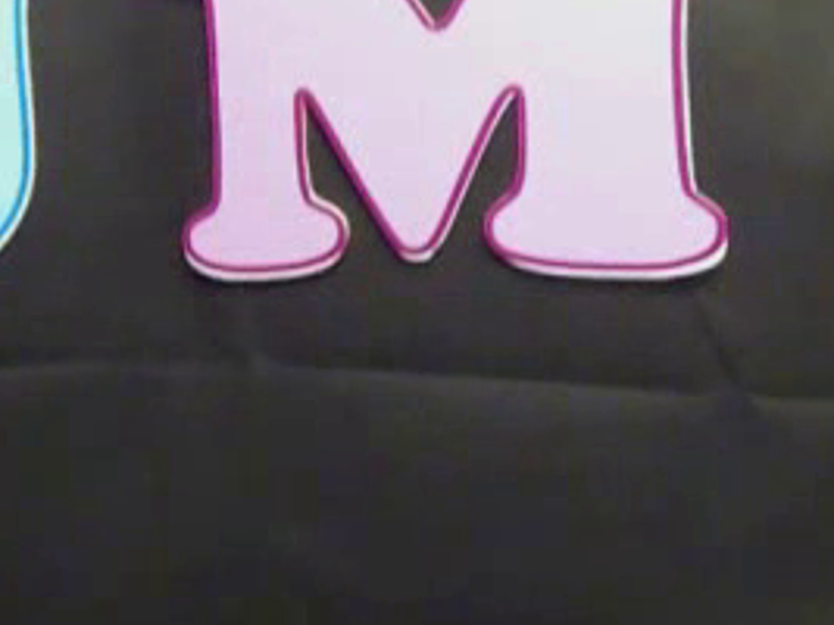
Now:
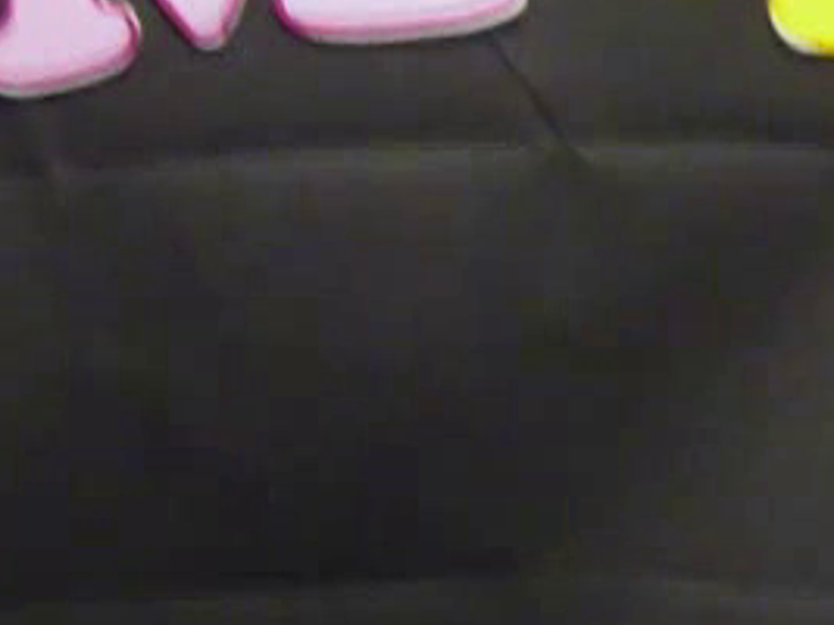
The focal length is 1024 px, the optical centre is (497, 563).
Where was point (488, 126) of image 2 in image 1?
[674, 371]
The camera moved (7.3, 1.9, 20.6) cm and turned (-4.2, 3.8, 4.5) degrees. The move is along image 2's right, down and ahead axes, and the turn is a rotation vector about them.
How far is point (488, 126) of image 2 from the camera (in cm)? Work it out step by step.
Same point in image 1: (674, 371)
Lens distortion: too large to triangulate
Depth by eye ≈ 46.4 cm
